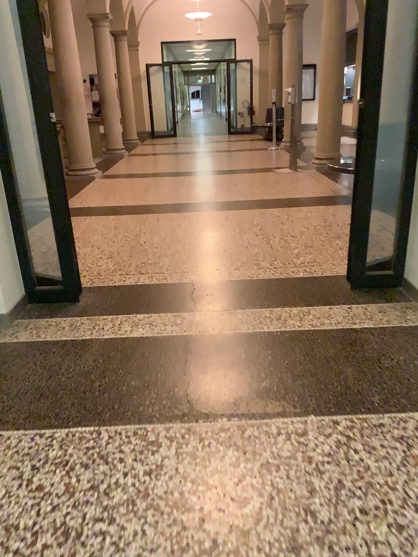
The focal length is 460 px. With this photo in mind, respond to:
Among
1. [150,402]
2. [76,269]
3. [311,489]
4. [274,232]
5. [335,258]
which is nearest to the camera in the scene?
[311,489]

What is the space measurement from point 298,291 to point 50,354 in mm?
1600

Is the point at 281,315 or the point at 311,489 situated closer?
the point at 311,489

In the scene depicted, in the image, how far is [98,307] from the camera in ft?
9.75

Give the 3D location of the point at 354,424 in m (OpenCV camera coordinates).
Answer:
(0.58, 0.60, 1.83)

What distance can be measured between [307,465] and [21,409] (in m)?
1.22

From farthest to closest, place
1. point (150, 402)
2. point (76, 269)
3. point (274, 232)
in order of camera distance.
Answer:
1. point (274, 232)
2. point (76, 269)
3. point (150, 402)

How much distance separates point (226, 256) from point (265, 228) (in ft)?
2.89

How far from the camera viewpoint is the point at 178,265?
3.64m

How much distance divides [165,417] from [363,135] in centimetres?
198

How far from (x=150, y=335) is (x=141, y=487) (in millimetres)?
1100

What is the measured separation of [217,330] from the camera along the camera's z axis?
2635 mm

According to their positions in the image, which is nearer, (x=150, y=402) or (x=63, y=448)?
(x=63, y=448)

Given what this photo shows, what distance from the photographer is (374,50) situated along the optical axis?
2656 mm

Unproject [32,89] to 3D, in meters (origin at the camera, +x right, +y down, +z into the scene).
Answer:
(-0.97, -1.02, 2.58)

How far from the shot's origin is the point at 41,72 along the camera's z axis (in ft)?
8.50

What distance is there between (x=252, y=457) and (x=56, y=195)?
6.31ft

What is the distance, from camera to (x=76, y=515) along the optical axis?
1.49 meters

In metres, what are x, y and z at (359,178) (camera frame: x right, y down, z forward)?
(0.94, -0.59, 2.89)

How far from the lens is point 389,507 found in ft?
4.85

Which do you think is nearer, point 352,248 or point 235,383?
point 235,383

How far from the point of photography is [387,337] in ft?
8.11

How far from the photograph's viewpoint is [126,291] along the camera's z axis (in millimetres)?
3191
